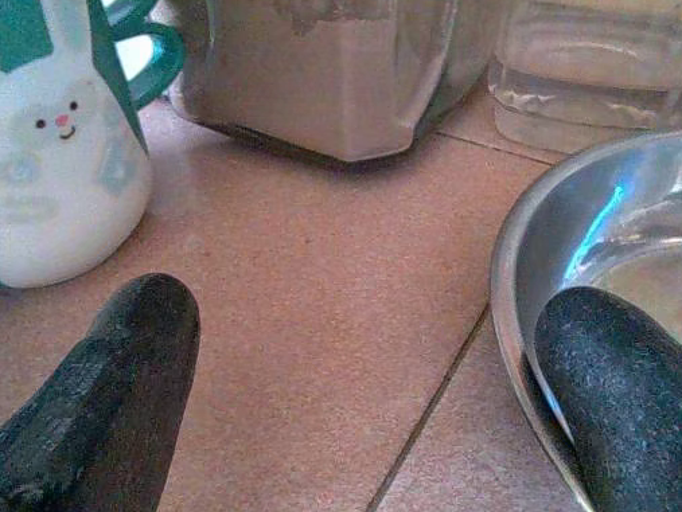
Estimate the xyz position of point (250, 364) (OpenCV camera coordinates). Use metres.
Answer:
(-0.025, 0.030, 0.147)

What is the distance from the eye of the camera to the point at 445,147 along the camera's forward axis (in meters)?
0.219

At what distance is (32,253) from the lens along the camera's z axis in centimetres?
15.2

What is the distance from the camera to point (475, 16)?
0.614ft

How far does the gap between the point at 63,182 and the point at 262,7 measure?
79 mm

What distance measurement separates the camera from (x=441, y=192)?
0.199 m

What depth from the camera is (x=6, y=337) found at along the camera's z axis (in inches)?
6.15

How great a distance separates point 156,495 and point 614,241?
142mm

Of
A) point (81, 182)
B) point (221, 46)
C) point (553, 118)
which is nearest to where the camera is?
point (81, 182)

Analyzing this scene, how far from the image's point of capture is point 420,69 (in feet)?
0.597

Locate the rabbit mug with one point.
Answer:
(11, 116)

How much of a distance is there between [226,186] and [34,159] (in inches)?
3.02

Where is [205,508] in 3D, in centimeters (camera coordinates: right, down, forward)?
(-3.0, 5.7, 11.8)

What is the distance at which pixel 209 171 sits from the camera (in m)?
0.213

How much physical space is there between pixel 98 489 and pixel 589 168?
14.2 centimetres

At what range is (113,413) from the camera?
2.48 inches

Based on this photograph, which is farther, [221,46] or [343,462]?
[221,46]

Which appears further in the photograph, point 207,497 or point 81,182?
point 81,182
